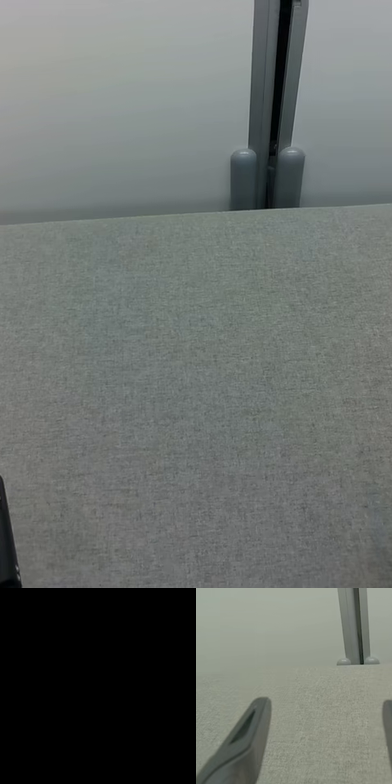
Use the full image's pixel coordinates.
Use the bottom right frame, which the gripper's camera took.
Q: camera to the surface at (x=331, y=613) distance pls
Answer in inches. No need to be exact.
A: 27 in
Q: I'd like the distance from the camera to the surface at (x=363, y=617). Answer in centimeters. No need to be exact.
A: 67 cm
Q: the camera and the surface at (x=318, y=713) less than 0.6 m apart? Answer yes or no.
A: Yes
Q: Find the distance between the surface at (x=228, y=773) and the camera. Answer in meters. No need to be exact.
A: 0.07 m
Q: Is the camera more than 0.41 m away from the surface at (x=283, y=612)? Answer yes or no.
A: Yes
